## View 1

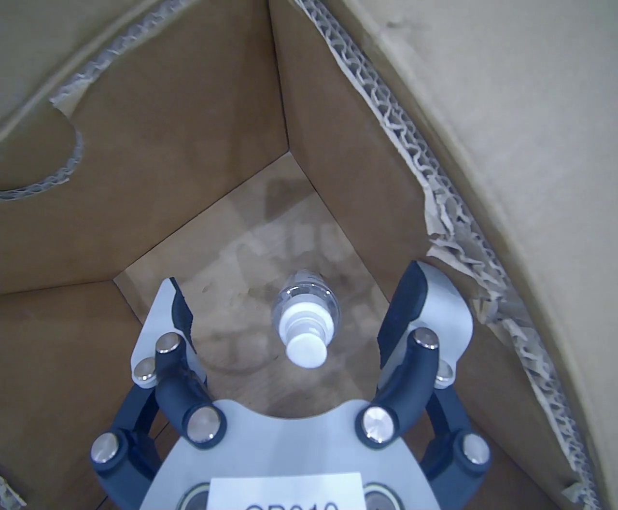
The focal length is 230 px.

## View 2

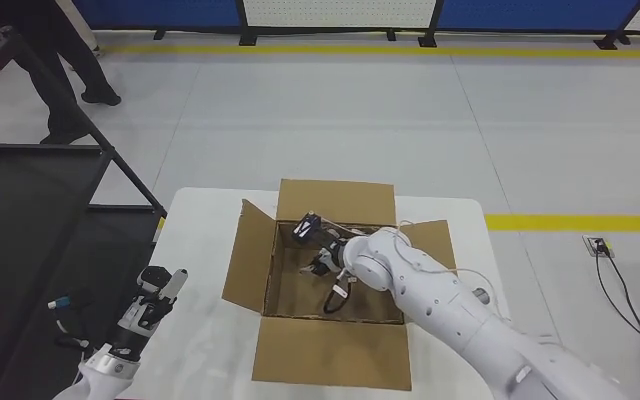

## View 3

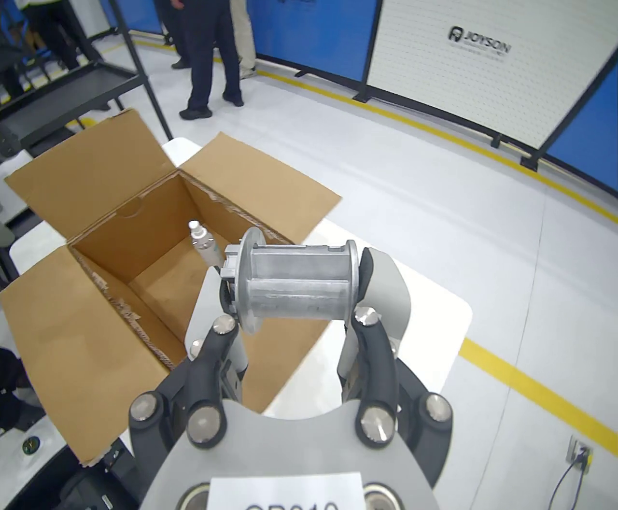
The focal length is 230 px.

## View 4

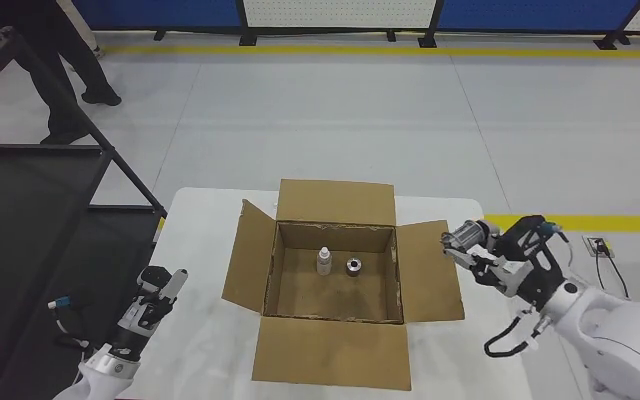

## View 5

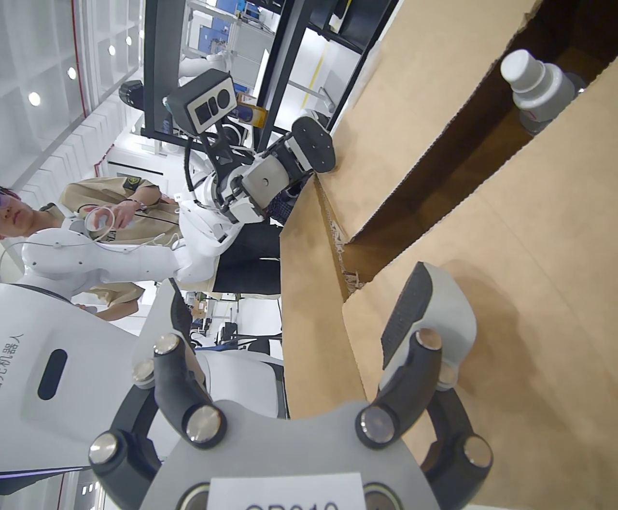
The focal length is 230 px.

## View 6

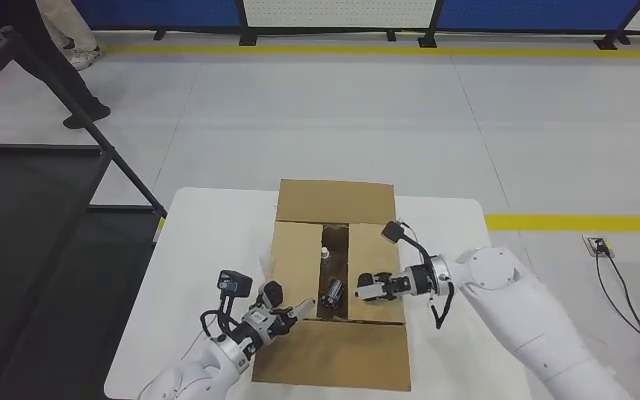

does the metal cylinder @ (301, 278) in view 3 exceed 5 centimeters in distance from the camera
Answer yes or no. Yes
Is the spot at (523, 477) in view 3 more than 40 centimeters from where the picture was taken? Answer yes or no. Yes
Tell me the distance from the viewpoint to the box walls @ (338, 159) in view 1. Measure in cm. It's 12.8 centimeters away.
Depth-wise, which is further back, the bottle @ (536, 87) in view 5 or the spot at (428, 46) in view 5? The spot at (428, 46) in view 5, it's more distant.
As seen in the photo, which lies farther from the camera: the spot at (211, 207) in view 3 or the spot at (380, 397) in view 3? Farther: the spot at (211, 207) in view 3
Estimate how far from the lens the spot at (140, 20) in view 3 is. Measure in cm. Estimated at 227.6 centimeters.
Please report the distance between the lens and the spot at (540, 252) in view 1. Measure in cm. About 6.5 centimeters.
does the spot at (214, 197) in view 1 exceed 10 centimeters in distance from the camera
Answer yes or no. Yes
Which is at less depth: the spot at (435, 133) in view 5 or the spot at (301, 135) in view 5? The spot at (435, 133) in view 5 is closest.
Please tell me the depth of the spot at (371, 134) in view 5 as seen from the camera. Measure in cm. Close to 19.4 centimeters.
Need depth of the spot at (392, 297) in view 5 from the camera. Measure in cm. Approximately 14.5 centimeters.
